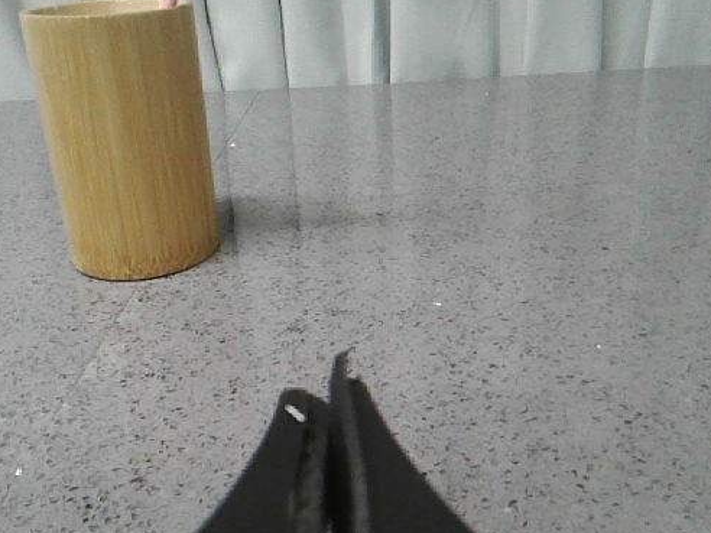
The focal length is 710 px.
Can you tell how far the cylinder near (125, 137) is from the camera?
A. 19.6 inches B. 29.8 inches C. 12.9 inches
C
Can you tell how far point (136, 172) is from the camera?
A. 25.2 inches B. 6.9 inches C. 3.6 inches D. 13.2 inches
D
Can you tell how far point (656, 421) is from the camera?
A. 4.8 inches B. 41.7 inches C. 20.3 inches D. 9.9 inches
D
